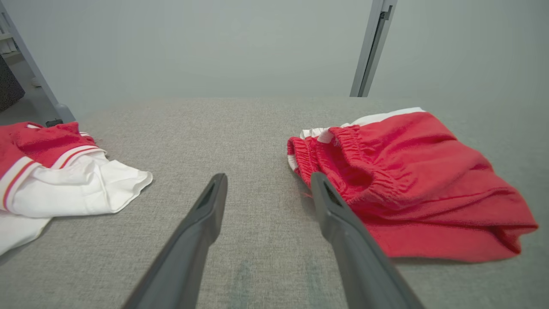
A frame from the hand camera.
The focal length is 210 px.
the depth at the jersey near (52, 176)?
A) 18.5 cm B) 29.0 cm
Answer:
A)
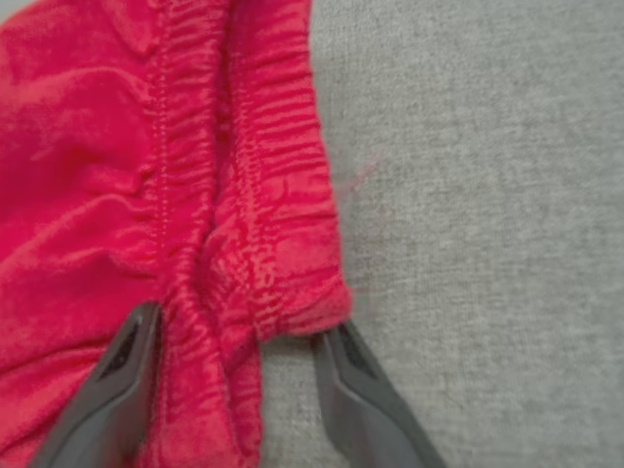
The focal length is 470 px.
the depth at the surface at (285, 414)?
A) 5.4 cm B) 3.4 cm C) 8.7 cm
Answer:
C)
